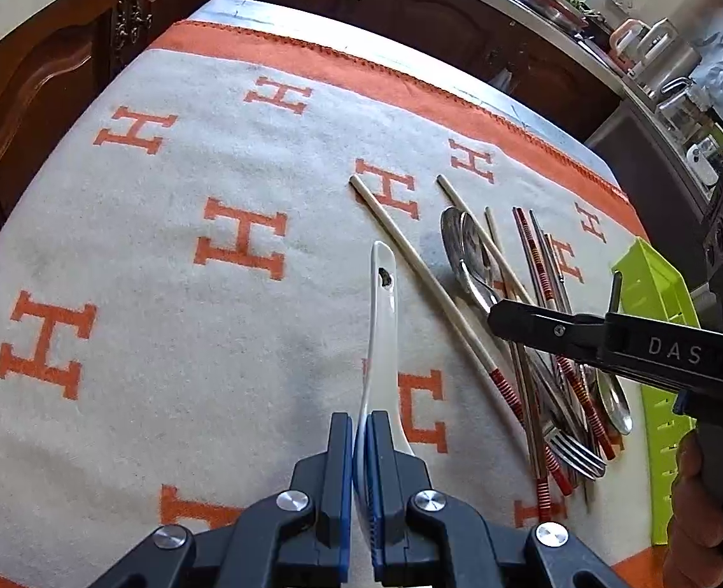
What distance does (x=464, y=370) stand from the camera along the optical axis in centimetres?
21.1

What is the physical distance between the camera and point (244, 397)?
0.158 meters

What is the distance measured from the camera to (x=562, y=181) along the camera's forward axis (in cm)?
40.8

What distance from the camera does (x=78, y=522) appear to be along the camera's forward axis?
0.336 ft

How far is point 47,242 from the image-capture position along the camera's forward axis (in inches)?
5.94

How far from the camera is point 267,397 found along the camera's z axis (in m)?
0.162

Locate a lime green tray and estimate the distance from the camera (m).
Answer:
(652,302), 0.292 m

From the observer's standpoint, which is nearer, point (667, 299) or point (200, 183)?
point (200, 183)

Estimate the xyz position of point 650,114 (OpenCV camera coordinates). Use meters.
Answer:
(0.786, -0.511, 0.772)

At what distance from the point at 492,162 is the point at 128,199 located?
308 mm

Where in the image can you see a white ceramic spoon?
[377, 328]

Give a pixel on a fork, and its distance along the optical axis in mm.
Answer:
[576, 449], 202 mm

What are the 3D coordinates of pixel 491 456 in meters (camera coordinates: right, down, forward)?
(0.070, 0.086, 0.190)

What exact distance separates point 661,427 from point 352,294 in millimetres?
283

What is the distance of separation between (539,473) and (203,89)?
1.128 feet

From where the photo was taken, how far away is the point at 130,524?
11.2 centimetres

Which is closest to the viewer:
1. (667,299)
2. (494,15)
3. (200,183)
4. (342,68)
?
(200,183)

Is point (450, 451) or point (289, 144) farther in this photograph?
point (289, 144)

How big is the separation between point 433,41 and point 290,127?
75.4cm

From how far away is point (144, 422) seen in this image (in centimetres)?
13.5
